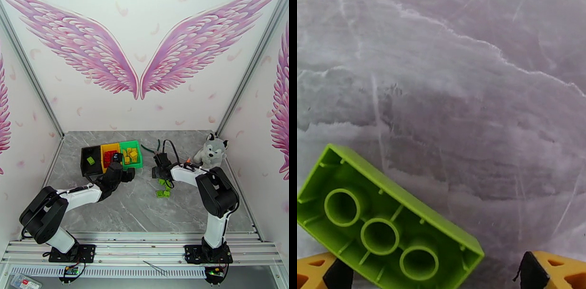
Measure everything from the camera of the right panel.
Input: In image terms, is the lime brick at (386, 238) left of the end effector? Write 1 for yes and 0 for no.
Output: 1
Input: To point directly at the lime brick at (386, 238), which way does the arm need to shift in the wrist camera view, upward or downward? Answer in a sentence.
Output: To aim directly at the lime brick at (386, 238), the end effector must shift, in its own camera frame, up.
